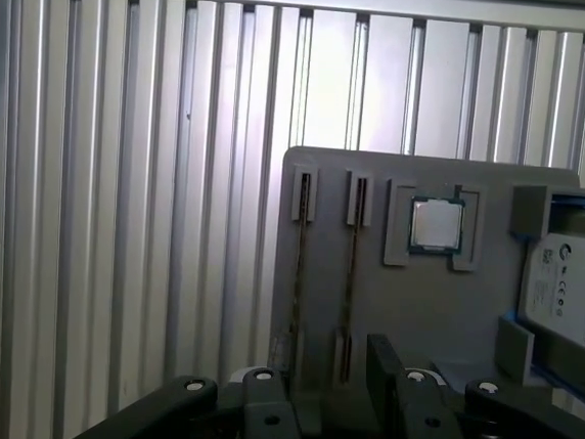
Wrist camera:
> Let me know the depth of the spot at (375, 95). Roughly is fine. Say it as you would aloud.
Two hundred seventy-nine millimetres
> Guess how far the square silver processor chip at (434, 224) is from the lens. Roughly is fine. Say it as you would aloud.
Two hundred sixty-six millimetres
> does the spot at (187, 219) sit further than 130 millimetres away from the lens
Yes
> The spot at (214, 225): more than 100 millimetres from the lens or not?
Yes
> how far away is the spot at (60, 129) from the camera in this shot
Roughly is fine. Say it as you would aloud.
Two hundred eighty-six millimetres
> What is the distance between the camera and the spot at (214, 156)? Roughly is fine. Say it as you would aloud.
Two hundred eighty-five millimetres
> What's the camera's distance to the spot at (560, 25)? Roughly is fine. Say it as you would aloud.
Two hundred seventy-two millimetres
